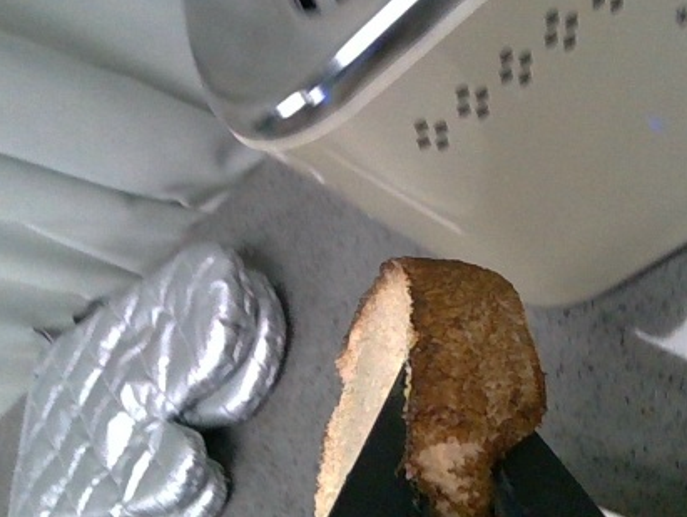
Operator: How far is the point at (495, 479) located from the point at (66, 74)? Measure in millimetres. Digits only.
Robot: 394
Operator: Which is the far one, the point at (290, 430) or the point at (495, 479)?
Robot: point at (290, 430)
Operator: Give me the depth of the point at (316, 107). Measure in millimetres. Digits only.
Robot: 159
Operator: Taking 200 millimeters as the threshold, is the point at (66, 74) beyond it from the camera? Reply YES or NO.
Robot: YES
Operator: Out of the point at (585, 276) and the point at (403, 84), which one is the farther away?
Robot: point at (585, 276)
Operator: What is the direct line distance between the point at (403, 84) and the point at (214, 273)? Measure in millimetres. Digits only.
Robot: 258
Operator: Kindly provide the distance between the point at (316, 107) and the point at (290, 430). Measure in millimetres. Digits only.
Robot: 256
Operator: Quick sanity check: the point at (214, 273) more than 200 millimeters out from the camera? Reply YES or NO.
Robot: YES
